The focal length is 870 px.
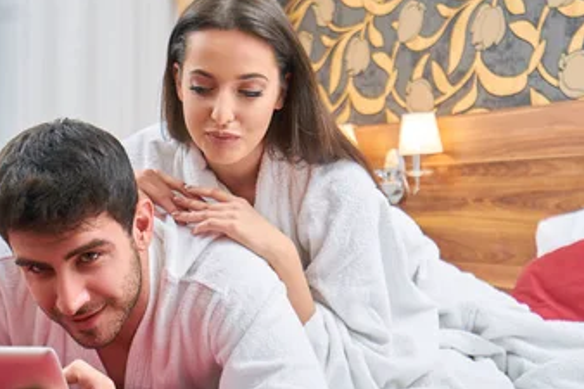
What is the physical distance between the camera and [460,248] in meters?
3.49

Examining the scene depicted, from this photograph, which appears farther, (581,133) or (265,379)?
(581,133)

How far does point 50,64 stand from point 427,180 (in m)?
1.75

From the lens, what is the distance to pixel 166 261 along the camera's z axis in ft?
4.61

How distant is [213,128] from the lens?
167 centimetres

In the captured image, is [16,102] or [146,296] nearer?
[146,296]

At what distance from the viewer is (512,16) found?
333 cm

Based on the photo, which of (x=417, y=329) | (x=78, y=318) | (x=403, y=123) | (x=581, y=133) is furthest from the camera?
(x=403, y=123)

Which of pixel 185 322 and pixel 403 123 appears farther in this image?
pixel 403 123

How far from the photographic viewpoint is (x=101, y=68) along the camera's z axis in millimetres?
4095

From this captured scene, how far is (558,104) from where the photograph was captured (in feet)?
10.1

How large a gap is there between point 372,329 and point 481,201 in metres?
1.85

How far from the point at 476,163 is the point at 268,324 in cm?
228

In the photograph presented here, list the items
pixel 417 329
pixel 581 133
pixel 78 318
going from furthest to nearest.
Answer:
pixel 581 133 > pixel 417 329 > pixel 78 318

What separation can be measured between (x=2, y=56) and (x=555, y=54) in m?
2.28

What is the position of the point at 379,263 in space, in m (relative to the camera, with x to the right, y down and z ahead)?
(0.17, 0.14, 1.72)

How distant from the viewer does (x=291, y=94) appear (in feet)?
5.96

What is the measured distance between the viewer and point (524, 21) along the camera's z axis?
10.8 feet

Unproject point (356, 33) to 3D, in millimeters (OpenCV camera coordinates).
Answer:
(302, -753, 4136)

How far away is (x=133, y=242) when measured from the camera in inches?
49.8

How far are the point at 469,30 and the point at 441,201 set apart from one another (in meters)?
0.69

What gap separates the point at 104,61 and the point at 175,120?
2331 millimetres

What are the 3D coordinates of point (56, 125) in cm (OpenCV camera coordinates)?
(-33, -10, 122)
